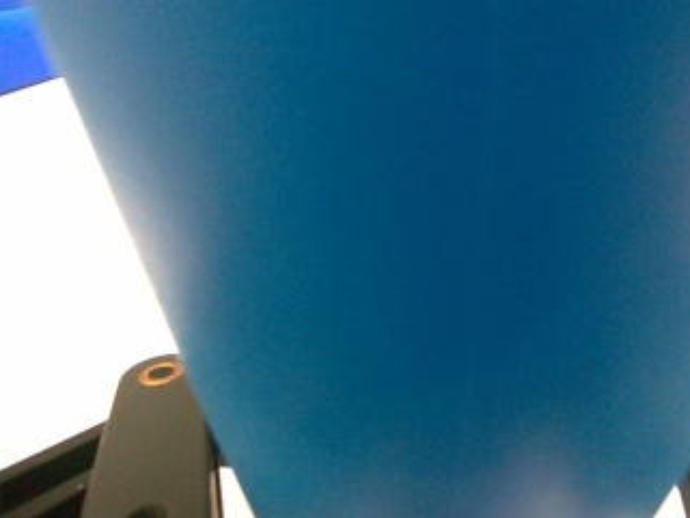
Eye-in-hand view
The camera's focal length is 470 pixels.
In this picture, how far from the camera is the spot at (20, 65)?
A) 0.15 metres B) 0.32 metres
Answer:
B
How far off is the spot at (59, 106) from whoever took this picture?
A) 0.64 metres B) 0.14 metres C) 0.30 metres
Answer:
C
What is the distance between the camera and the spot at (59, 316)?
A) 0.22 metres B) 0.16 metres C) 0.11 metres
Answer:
B
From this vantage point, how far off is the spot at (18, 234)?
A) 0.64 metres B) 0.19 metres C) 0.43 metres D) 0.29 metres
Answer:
B
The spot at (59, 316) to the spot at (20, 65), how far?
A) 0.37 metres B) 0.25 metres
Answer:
B
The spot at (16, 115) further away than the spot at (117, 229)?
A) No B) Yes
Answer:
B
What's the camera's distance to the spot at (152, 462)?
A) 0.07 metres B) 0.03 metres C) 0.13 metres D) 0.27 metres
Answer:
A
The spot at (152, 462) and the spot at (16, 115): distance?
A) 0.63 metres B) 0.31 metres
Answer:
B
